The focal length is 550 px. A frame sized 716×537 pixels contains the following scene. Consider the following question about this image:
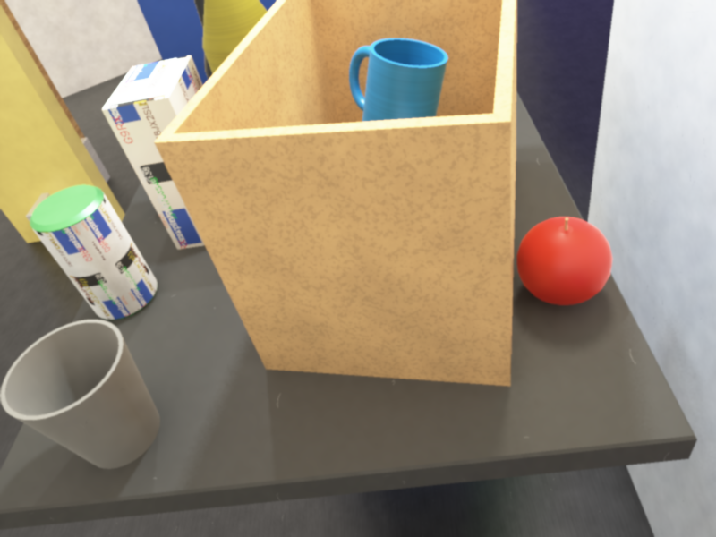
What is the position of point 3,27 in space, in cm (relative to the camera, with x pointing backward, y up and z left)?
(-170.2, 74.5, 109.6)

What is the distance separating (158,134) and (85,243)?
4.79 inches

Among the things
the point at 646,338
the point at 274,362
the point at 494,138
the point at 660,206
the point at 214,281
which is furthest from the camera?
the point at 646,338

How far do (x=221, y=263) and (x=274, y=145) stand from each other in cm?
11.4

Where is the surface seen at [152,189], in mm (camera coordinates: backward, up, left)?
(-561, 81, 209)

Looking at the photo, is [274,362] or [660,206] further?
[660,206]

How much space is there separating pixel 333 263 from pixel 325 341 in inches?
3.39

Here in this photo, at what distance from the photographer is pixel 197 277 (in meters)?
0.57

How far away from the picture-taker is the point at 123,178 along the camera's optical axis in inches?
98.47

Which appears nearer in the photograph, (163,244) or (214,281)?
(214,281)

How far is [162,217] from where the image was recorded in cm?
58.5

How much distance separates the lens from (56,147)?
6.405 feet

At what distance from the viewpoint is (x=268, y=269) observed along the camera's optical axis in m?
0.38

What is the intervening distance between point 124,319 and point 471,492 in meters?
0.90

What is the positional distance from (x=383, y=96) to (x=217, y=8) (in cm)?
17.5

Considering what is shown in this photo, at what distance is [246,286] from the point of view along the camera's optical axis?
39.6cm

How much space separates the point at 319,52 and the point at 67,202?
0.921ft

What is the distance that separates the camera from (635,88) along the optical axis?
844mm

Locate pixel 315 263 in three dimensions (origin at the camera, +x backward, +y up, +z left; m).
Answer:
(-0.363, 0.003, 0.028)

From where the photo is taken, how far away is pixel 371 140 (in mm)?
289

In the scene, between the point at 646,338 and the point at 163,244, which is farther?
the point at 646,338

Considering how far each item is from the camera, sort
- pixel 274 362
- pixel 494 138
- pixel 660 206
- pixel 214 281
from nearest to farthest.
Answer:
pixel 494 138
pixel 274 362
pixel 214 281
pixel 660 206

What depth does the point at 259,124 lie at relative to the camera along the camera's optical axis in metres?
0.43
